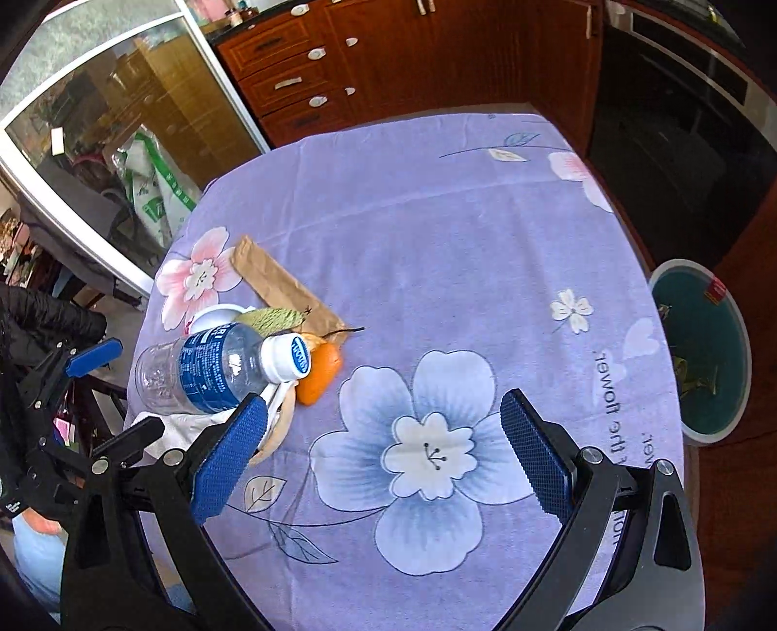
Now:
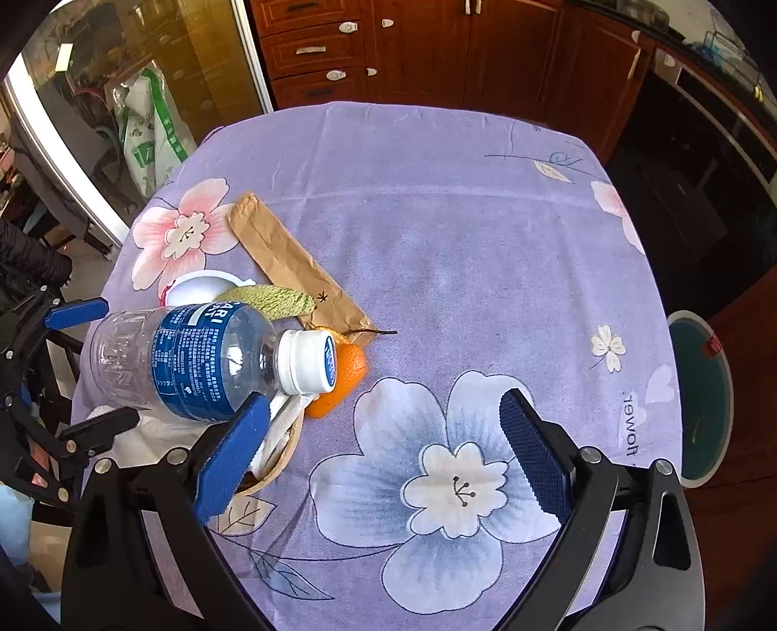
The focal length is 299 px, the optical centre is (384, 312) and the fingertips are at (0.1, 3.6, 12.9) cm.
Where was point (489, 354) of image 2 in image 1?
[448, 334]
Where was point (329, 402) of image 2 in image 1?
[315, 390]
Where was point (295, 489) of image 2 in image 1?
[299, 464]
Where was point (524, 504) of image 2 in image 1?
[495, 466]
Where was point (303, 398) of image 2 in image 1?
[284, 385]
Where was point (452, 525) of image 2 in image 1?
[429, 488]
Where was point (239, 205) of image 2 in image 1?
[238, 247]
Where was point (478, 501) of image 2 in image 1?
[449, 465]
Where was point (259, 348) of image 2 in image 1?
[250, 353]
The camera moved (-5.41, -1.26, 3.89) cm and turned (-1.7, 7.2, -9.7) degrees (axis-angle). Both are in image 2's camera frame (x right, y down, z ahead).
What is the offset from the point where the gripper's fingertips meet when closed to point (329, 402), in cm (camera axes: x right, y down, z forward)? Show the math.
In image 1: (315, 390)
Lens distortion: small
Without the rotation = (315, 390) rotated by (1.7, -7.2, 9.7) degrees = (263, 367)
Shift in x = 263 - 329 = -66 px
Pixels from centre = 263 - 384 = -121 px
Depth = (focal length * move right - pixels from centre * move ahead) / shift = (299 * (-5.41) - (-121) * 3.89) / (-66) = (-1617.59 - (-470.69)) / (-66) = -1146.9 / (-66) = 17.4 cm
Right of the camera ≈ -3.4 cm
Down from the camera ≈ 5.5 cm
Offset = (right, down, depth) - fingertips = (-3.4, 5.5, 17.4) - (0.1, 3.6, 12.9) = (-3.5, 1.9, 4.5) cm
Would the fingertips close on that exact spot? no
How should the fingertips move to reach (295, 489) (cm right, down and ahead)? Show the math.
In image 1: (299, 464)
Lens distortion: noticeable, but triangulation still works here
Without the rotation = (299, 464) rotated by (1.7, -7.2, 9.7) degrees = (233, 440)
Shift in x = 233 - 295 = -62 px
Pixels from centre = 233 - 384 = -151 px
Depth = (focal length * move right - pixels from centre * move ahead) / shift = (299 * (-5.41) - (-151) * 3.89) / (-62) = (-1617.59 - (-587.39)) / (-62) = -1030.2 / (-62) = 16.6 cm
Right of the camera ≈ -5.9 cm
Down from the camera ≈ 11.7 cm
Offset = (right, down, depth) - fingertips = (-5.9, 11.7, 16.6) - (0.1, 3.6, 12.9) = (-6.0, 8.1, 3.7) cm
Would the fingertips close on that exact spot? no
